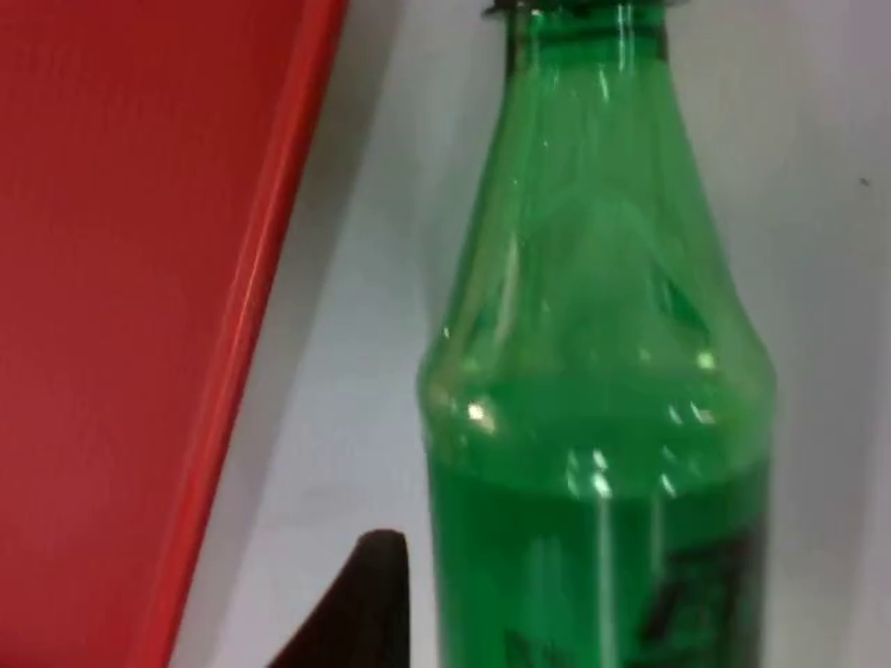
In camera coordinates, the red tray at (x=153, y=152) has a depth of 18.1 cm.
